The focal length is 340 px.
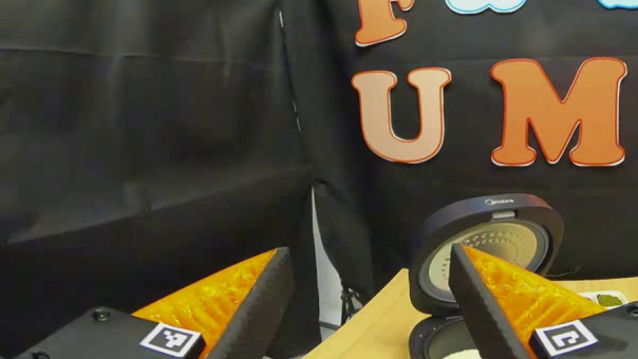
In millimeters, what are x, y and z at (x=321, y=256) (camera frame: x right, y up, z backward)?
(3, -357, -1352)

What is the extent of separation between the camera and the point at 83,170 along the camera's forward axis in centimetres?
59.8

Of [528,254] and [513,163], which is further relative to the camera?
[513,163]

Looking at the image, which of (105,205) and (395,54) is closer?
(105,205)

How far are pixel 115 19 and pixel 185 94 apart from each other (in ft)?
0.961

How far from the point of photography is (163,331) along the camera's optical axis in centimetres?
8.5

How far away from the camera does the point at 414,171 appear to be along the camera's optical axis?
999 mm

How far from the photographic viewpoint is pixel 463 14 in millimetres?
762

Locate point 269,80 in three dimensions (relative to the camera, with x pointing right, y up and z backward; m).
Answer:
(-0.173, 0.370, -1.087)

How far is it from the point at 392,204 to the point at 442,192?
0.191m

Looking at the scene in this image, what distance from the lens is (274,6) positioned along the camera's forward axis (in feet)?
3.566

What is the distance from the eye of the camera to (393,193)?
3.540 ft

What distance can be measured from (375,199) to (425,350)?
776 mm

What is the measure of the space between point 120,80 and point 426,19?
843 mm

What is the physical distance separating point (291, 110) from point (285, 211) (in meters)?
0.405

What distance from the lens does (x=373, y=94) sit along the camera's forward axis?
1009 mm

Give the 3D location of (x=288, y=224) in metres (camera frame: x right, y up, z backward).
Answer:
(-0.106, -0.180, -1.171)

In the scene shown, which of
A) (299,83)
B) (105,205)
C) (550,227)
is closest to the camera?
(550,227)

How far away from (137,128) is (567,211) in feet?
3.649

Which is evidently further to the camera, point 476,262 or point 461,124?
point 461,124

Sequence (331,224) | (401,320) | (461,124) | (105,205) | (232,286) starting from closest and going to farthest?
(232,286)
(105,205)
(401,320)
(461,124)
(331,224)

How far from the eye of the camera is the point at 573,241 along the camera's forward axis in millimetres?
740

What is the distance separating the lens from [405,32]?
88.1cm
